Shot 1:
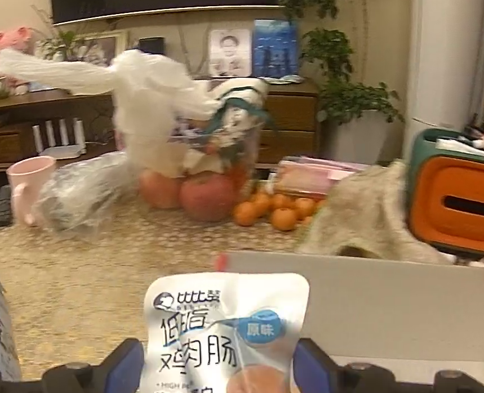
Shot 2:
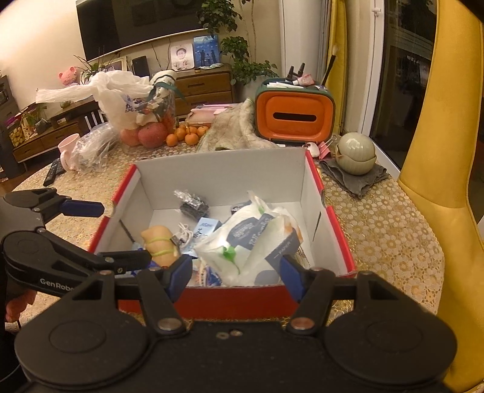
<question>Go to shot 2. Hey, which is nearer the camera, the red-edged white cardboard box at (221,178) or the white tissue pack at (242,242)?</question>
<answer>That's the white tissue pack.</answer>
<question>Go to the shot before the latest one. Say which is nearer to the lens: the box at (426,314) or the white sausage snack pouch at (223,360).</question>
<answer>The white sausage snack pouch is nearer.</answer>
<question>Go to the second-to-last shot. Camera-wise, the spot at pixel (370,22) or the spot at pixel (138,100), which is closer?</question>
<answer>The spot at pixel (138,100).</answer>
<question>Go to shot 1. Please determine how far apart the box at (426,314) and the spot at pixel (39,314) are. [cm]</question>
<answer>It comes to 40.8 centimeters.</answer>
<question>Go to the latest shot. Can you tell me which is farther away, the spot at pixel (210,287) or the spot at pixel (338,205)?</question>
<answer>The spot at pixel (338,205), I'd say.</answer>
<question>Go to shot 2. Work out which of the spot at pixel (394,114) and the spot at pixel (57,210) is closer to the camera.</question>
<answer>Should be the spot at pixel (57,210).</answer>
